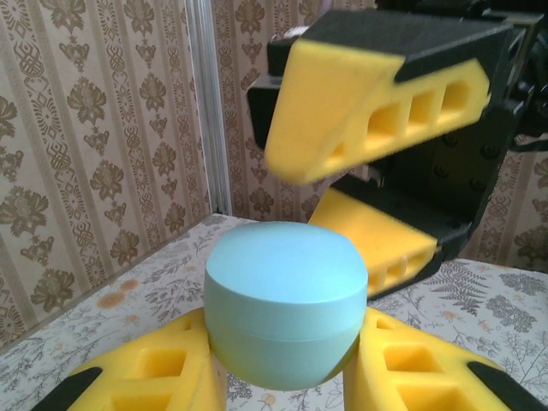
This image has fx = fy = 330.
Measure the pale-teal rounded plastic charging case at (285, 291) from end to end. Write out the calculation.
Physical span ≈ 4.2 cm
Edges: (285, 222), (285, 390)
Apparent span = 390 - 222 = 168 px
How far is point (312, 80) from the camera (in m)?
0.09
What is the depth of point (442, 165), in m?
0.14
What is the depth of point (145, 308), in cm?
50.8
